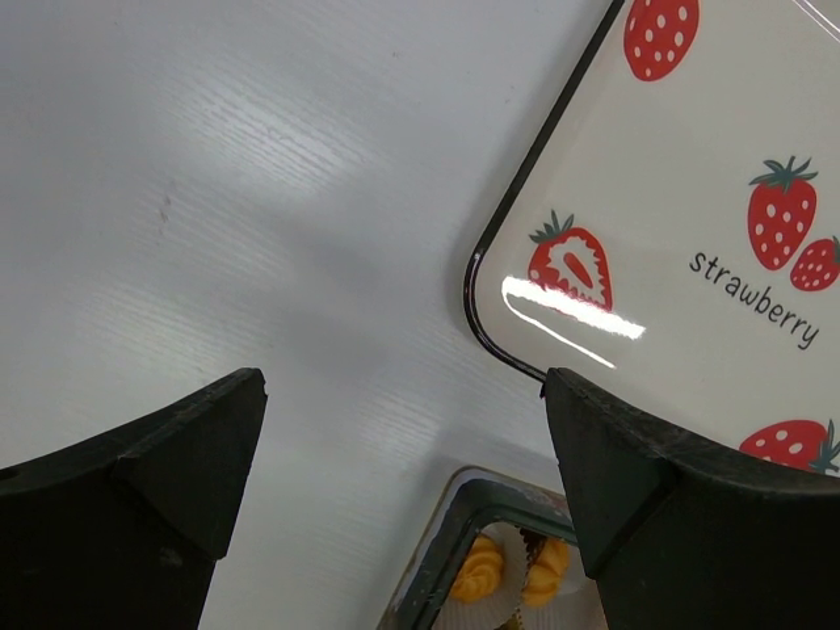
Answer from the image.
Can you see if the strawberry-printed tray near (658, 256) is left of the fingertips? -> no
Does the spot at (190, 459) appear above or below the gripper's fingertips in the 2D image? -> In the 2D image, the spot at (190, 459) is below the gripper's fingertips.
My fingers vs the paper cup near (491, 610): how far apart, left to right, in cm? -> Looks like 4.6 cm to the right.
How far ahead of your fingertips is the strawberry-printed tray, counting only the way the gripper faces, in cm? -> About 13.1 cm.
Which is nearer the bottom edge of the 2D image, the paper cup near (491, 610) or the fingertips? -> The paper cup near (491, 610) is closer to the bottom edge than the fingertips.
